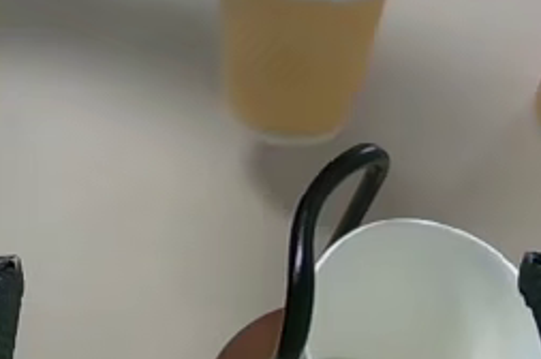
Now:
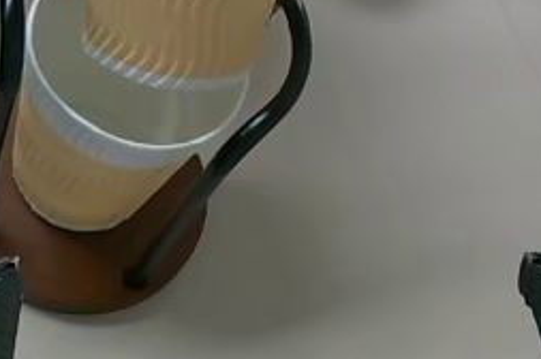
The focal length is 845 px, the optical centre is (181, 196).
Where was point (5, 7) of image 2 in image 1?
[294, 268]
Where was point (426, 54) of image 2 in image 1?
out of view
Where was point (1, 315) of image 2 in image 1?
on the gripper
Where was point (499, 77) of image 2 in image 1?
out of view
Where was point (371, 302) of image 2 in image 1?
out of view
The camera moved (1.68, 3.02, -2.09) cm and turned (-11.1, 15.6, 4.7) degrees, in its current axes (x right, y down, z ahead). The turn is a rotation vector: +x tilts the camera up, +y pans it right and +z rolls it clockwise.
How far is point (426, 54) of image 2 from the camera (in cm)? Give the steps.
Same point in image 1: out of view, so can't triangulate
Depth by eye ≈ 44.1 cm
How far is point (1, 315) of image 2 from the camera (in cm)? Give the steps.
Same point in image 1: it moves with the camera, so can't triangulate
Depth by eye ≈ 9.6 cm
